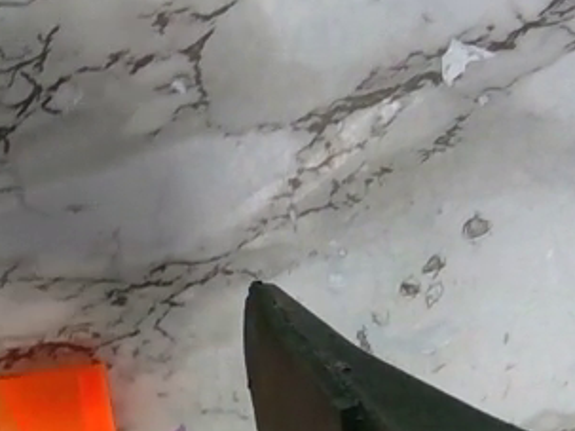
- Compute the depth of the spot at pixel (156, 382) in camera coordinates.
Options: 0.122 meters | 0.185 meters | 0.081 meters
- 0.185 meters
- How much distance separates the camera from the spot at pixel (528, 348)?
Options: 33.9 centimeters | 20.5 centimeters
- 20.5 centimeters
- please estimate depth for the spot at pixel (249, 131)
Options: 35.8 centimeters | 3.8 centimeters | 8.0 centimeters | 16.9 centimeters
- 16.9 centimeters
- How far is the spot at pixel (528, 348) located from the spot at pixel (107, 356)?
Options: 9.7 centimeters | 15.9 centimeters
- 9.7 centimeters
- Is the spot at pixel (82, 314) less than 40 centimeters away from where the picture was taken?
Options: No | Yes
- Yes
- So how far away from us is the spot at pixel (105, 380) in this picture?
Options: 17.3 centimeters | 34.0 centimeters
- 17.3 centimeters
